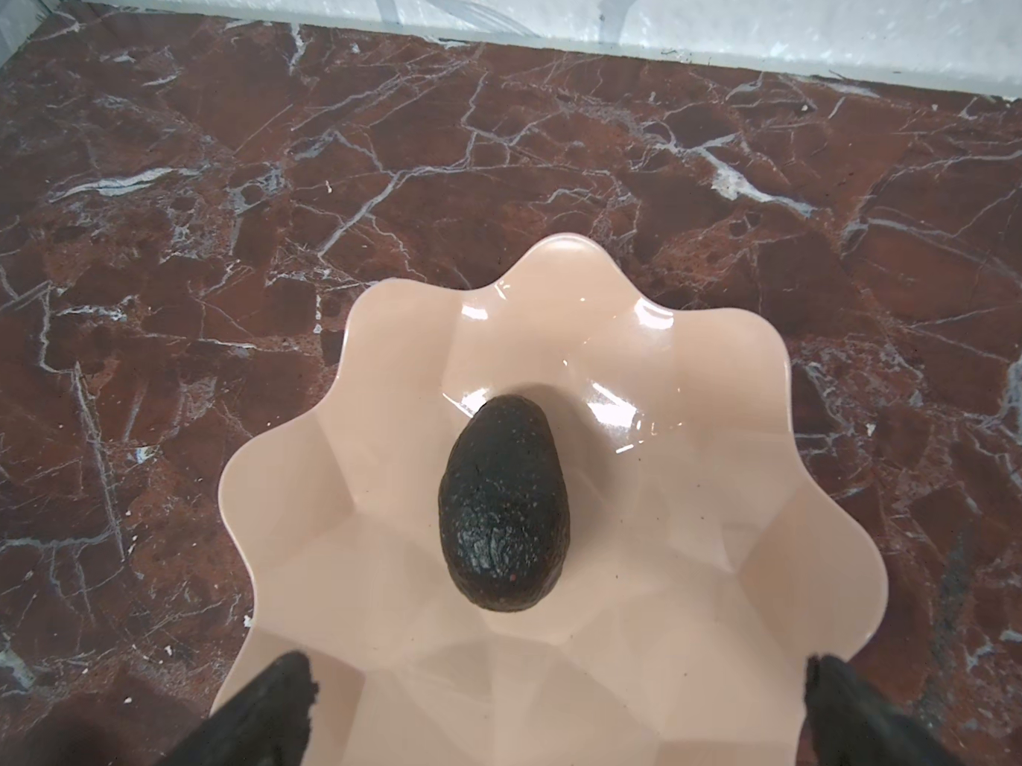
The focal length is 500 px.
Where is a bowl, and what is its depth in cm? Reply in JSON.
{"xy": [606, 711], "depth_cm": 20.8}
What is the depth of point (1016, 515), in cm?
23.6
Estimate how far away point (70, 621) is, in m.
0.27
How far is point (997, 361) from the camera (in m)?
0.26
